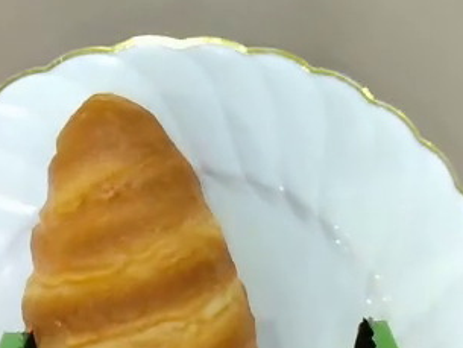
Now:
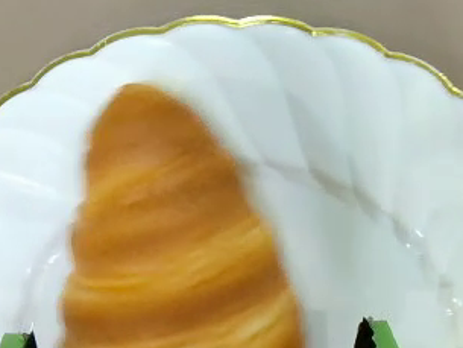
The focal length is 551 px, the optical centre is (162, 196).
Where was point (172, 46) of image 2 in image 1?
[121, 64]
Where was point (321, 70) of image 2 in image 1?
[254, 85]
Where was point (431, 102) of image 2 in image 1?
[353, 111]
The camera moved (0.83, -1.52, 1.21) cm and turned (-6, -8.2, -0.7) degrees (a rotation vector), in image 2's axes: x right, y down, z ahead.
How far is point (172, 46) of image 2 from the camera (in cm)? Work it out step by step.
Same point in image 1: (121, 64)
Lens distortion: small
With the camera's turn undone = (121, 64) rotated by (6, 8.2, 0.7) degrees = (202, 1)
Parallax in y = 1 - 46 = -45 px
Pixels from centre = 1 - 196 = -195 px
Depth = (focal length * move down - pixels from centre * move ahead) / parallax = (551 * (-1.52) - (-195) * 1.21) / (-45) = (-837.52 - (-235.95)) / (-45) = -601.57 / (-45) = 13.4 cm
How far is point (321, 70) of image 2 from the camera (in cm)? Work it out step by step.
Same point in image 1: (254, 85)
Lens distortion: too large to triangulate
Depth ≈ 13.3 cm
